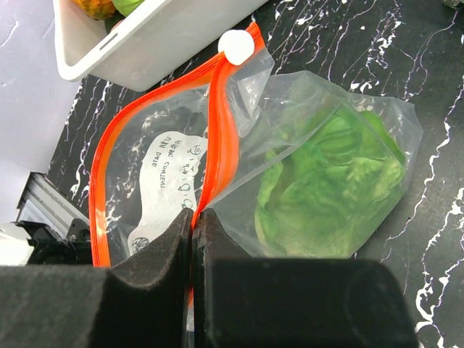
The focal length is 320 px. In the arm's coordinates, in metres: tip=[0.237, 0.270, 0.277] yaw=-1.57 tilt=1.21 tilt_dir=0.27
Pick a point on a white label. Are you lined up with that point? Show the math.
White label: pixel (172, 159)
Going straight down, the gripper lands at: (330, 236)
Offset right in the image: about -0.028 m
Offset up in the image: about 0.035 m
Image right, in the arm's axes = (cos(yaw), sin(yaw)) = (cos(-1.57), sin(-1.57)) = (0.001, -1.000)
Image up, in the arm's axes = (-sin(yaw), cos(yaw)) = (1.000, 0.001)
Move = offset right * image right + offset up * image up = -0.028 * (0.001, -1.000) + 0.035 * (1.000, 0.001) = (0.035, 0.028) m
New position = tip + move = (0.237, 0.270) + (0.035, 0.028) = (0.272, 0.298) m
Length of the move = sqrt(0.035^2 + 0.028^2) = 0.045 m
Lined up (within 0.02 m)? 0.045 >= 0.02, so no
